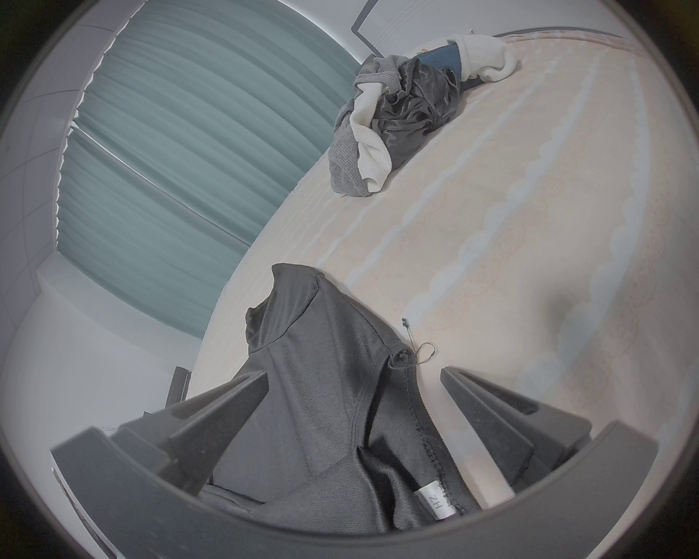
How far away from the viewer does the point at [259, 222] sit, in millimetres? roughly 1507 mm
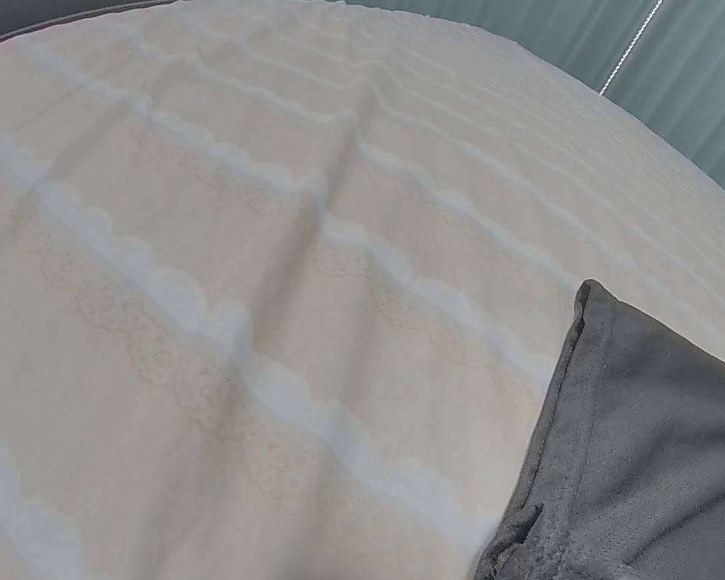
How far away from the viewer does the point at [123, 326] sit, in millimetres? roughly 121 mm
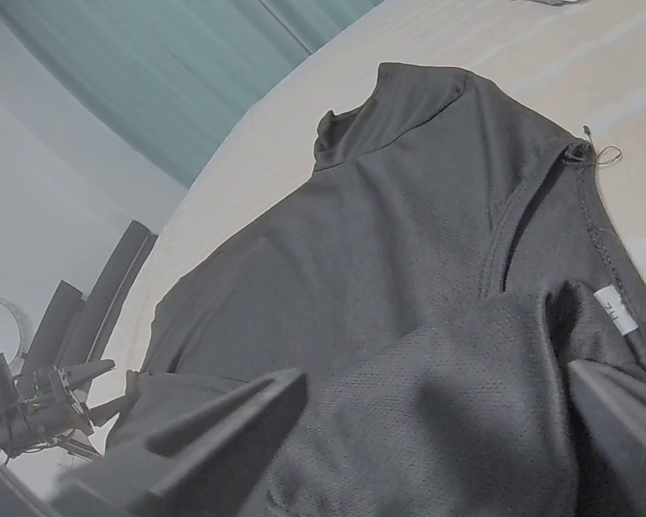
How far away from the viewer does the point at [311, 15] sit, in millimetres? roughly 1386 mm
